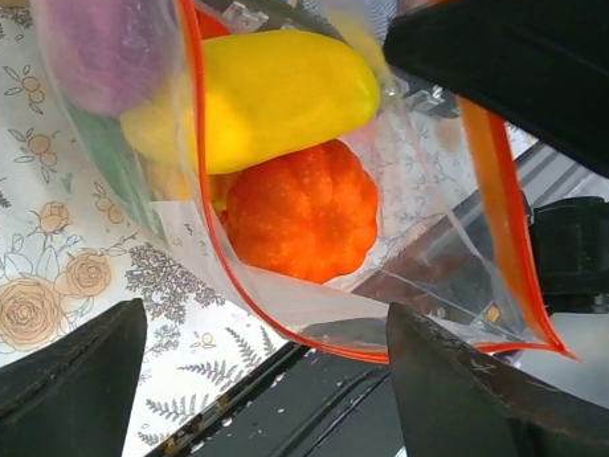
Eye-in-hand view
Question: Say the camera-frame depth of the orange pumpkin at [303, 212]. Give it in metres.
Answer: 0.27

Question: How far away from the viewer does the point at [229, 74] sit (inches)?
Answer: 9

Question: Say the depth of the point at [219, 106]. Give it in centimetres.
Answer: 23

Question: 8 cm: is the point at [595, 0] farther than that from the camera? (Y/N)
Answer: Y.

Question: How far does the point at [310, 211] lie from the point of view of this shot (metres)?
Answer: 0.27

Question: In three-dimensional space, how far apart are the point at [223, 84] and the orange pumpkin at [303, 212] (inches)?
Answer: 3

